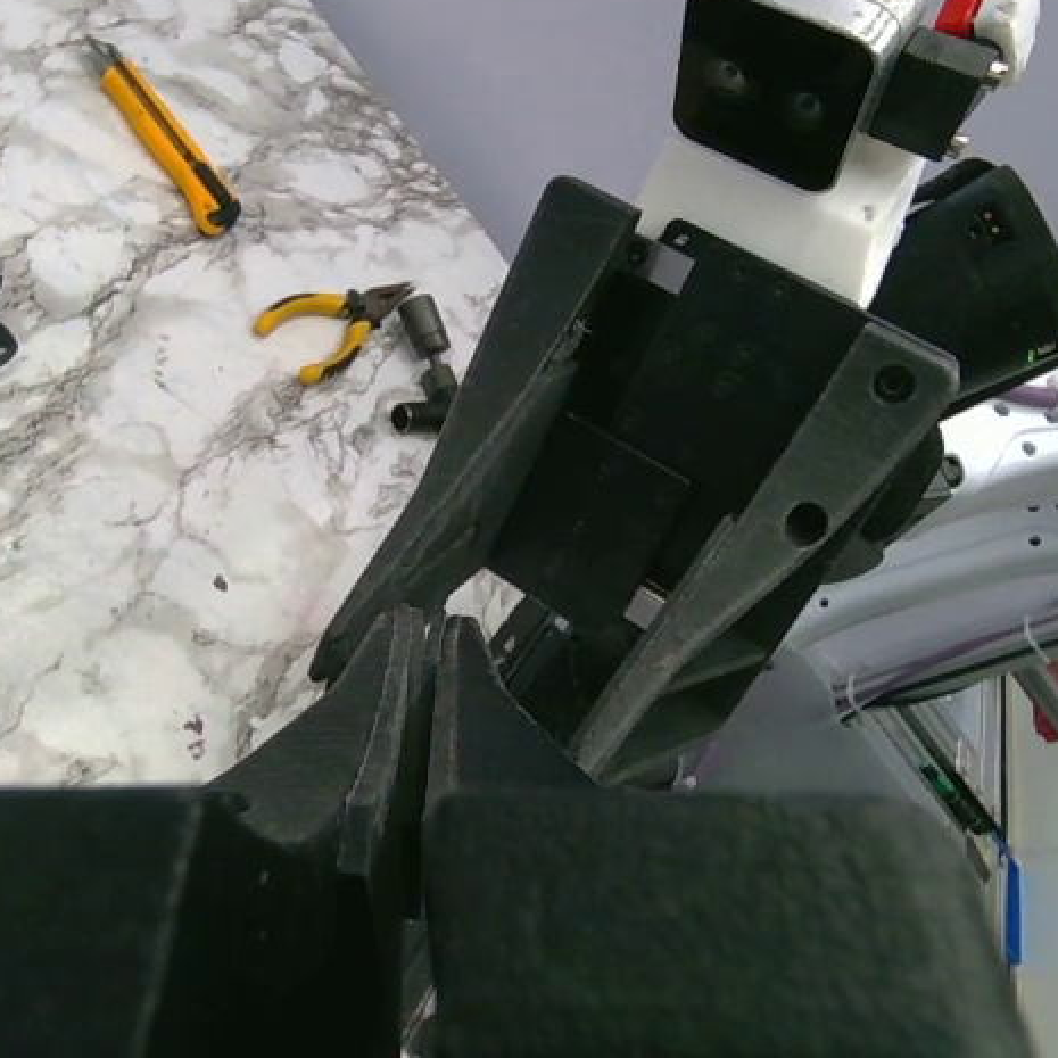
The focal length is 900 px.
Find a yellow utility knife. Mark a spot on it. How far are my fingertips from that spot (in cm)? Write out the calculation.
Where the fingertips would meet: at (431, 636), depth: about 14.9 cm
Yellow utility knife: at (215, 203), depth: about 56.9 cm
Ahead = object depth - fingertip depth = 56.9 - 14.9 = 42.0 cm
Right of the fingertips: about -15.8 cm
Down from the fingertips: about -22.3 cm
Total distance = sqrt(ahead^2 + right^2 + down^2) = sqrt(42.0^2 + (-15.8)^2 + (-22.3)^2) = 50.1 cm
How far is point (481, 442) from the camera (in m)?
0.189
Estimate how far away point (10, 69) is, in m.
0.528
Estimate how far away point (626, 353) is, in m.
0.207
